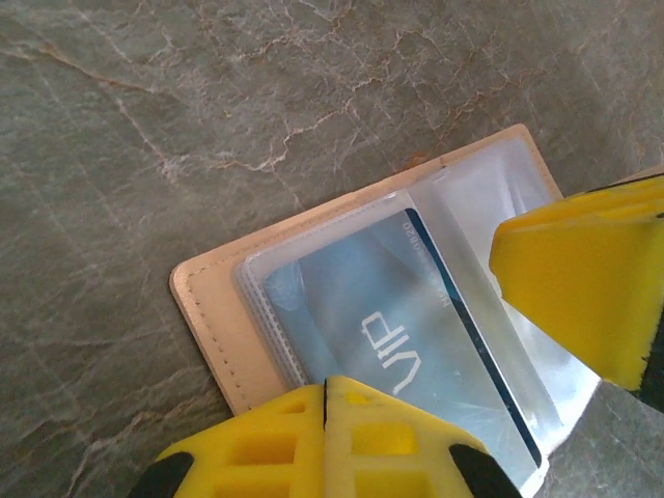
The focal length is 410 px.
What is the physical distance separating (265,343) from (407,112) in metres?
0.096

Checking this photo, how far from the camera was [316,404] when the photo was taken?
0.078 meters

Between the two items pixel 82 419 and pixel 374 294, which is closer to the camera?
pixel 82 419

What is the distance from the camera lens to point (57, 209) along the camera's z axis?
84mm

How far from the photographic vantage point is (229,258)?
10.0 centimetres

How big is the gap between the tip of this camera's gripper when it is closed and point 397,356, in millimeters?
28

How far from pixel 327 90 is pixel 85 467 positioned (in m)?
0.115

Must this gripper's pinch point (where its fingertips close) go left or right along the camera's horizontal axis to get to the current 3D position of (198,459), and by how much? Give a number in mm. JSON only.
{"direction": "left", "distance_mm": 21}

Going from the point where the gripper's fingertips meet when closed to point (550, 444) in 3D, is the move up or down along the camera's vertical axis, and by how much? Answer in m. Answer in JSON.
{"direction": "down", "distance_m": 0.032}

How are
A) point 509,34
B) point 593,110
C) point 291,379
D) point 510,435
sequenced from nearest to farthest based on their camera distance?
point 291,379 < point 510,435 < point 509,34 < point 593,110

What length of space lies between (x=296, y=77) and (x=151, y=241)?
0.066m

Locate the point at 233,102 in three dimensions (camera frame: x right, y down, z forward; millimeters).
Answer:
(-25, -40, 111)

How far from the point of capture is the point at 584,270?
84mm

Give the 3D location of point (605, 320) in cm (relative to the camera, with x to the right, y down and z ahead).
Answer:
(5.5, 1.4, 8.0)

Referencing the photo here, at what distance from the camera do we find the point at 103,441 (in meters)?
0.080

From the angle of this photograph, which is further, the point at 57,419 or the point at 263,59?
the point at 263,59

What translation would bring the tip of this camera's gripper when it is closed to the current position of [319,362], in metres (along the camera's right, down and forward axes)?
(-0.003, -0.006, 0.009)

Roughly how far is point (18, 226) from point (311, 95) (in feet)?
0.275

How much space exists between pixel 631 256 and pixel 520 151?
10.9cm

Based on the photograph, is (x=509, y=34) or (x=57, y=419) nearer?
(x=57, y=419)

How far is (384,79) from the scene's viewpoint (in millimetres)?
143

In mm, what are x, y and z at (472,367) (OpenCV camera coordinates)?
(45, 37, 127)

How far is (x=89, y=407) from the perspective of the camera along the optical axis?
3.16 inches

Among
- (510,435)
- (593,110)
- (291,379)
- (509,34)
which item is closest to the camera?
(291,379)

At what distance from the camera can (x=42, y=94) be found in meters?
0.087

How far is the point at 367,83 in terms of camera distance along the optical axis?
0.138 meters

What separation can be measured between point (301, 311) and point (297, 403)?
1.11 inches
